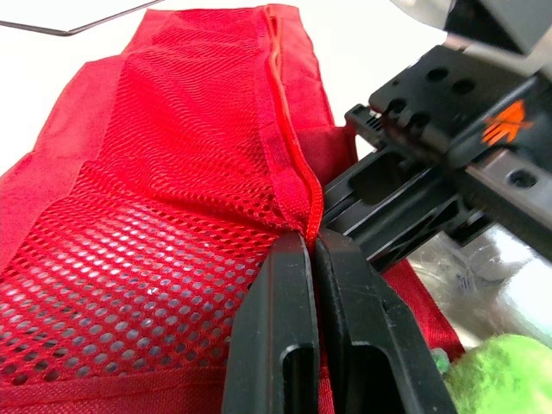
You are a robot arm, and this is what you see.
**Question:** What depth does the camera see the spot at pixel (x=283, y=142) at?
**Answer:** approx. 0.128 metres

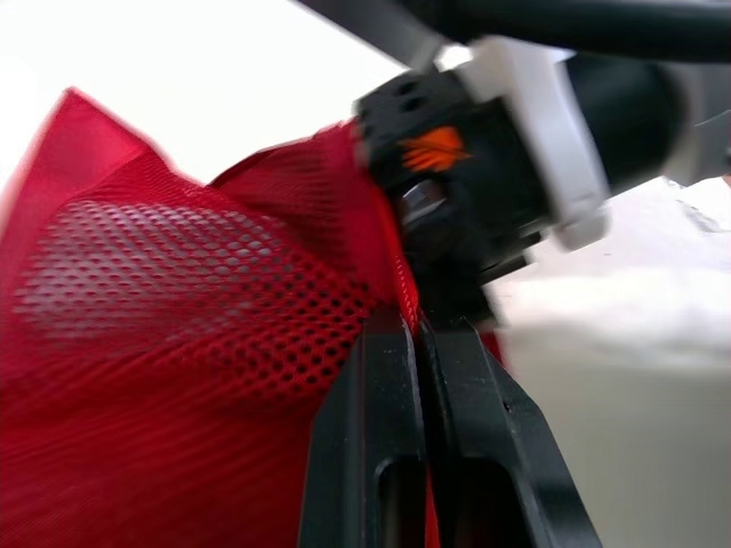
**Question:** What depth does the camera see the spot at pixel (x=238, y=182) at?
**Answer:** approx. 0.152 metres

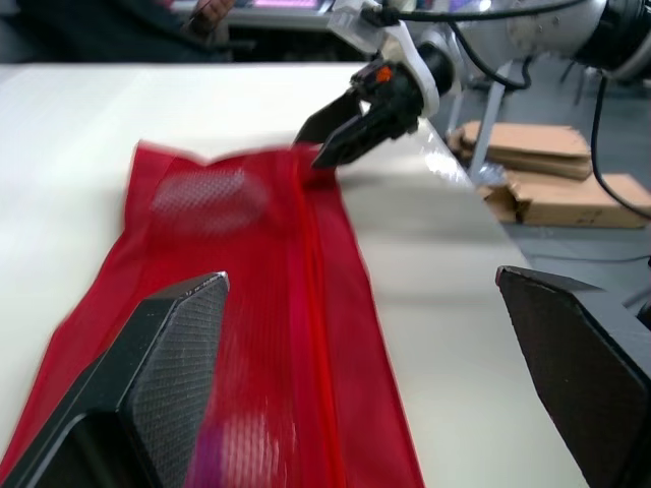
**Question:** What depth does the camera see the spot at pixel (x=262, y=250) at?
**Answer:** approx. 0.266 metres

